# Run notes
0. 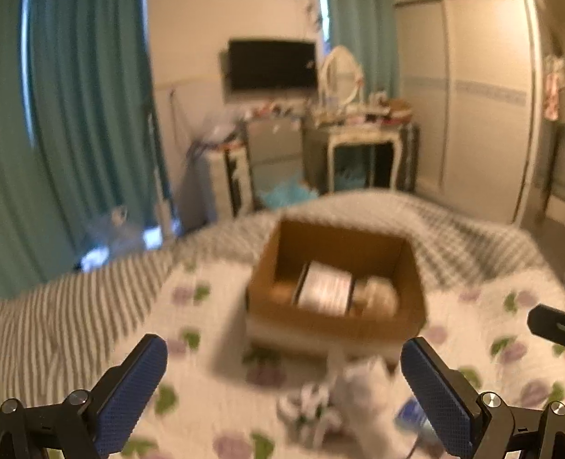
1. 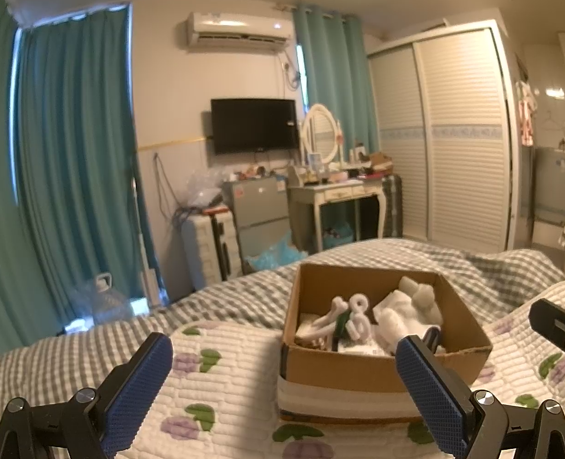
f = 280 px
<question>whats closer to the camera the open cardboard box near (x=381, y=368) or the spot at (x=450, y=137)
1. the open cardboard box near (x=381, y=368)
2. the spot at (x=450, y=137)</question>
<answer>1. the open cardboard box near (x=381, y=368)</answer>
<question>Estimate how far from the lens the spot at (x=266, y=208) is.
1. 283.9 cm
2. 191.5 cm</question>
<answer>2. 191.5 cm</answer>
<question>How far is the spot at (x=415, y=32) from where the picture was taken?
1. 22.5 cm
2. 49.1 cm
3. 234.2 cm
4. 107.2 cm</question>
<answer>3. 234.2 cm</answer>
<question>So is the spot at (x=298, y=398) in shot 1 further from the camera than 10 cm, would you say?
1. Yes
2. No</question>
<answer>1. Yes</answer>
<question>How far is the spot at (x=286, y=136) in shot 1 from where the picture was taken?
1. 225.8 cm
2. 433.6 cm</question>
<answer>1. 225.8 cm</answer>
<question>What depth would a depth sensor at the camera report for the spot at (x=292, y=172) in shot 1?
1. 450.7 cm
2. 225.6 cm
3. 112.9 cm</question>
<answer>2. 225.6 cm</answer>
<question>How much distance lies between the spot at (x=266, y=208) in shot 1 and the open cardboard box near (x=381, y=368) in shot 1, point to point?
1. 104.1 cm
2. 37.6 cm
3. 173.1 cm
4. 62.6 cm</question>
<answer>3. 173.1 cm</answer>
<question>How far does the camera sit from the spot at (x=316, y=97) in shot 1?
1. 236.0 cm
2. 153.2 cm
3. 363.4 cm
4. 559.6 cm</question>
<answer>1. 236.0 cm</answer>
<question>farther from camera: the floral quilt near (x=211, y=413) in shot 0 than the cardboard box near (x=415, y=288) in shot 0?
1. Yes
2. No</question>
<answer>2. No</answer>
